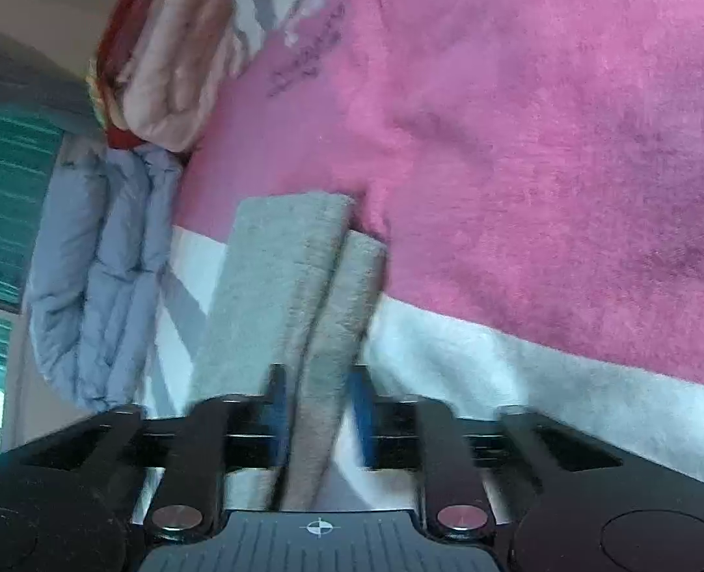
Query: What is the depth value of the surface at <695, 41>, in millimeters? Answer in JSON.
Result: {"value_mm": 79}
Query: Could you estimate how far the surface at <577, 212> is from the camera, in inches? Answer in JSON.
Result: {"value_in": 4.2}
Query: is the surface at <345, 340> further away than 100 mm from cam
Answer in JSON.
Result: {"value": true}
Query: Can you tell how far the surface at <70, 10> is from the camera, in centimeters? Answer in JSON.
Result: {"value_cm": 142.3}
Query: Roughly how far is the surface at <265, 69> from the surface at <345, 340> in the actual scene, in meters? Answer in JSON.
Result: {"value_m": 0.340}
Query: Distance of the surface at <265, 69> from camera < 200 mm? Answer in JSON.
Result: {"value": false}
